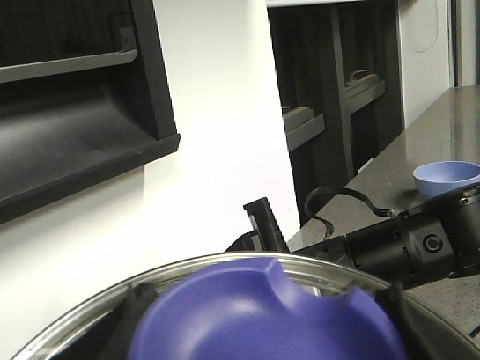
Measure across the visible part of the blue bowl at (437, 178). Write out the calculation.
Actual span ≈ 14.8 cm
Opposite edges: (415, 185), (478, 164)
Span in pixels = √((478 - 415)² + (185 - 164)²) = 66 px
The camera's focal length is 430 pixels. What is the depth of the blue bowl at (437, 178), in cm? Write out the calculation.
Distance = focal length · actual span / span in pixels = 430 · 14.8 / 66 = 96.4 cm
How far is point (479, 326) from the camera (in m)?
0.612
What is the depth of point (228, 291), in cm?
9.6
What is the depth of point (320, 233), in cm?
95.8
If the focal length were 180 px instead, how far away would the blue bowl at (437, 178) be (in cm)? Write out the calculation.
Distance = focal length · actual span / span in pixels = 180 · 14.8 / 66 = 40.4 cm
